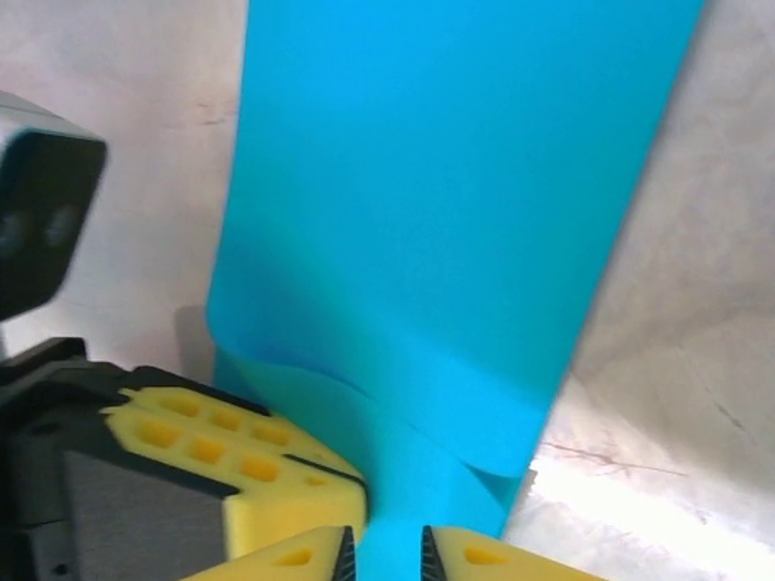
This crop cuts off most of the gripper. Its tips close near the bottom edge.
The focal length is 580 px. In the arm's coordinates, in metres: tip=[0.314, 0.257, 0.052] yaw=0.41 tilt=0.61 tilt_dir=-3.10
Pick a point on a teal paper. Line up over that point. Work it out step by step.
Teal paper: pixel (441, 140)
Spot straight below the gripper: (489, 459)
Offset right in the image: about -0.013 m
Offset up in the image: about 0.068 m
Image right, in the arm's axes = (cos(yaw), sin(yaw)) = (cos(0.41), sin(0.41)) = (0.917, 0.399)
Image up, in the arm's axes = (-sin(yaw), cos(yaw)) = (-0.399, 0.917)
Move = offset right * image right + offset up * image up = -0.013 * (0.917, 0.399) + 0.068 * (-0.399, 0.917) = (-0.039, 0.057) m
Target = tip + move = (0.314, 0.257) + (-0.039, 0.057) = (0.275, 0.314) m
Distance to move = sqrt((-0.039)^2 + 0.057^2) = 0.069 m
Already lined up (within 0.02 m)? 0.069 >= 0.02, so no
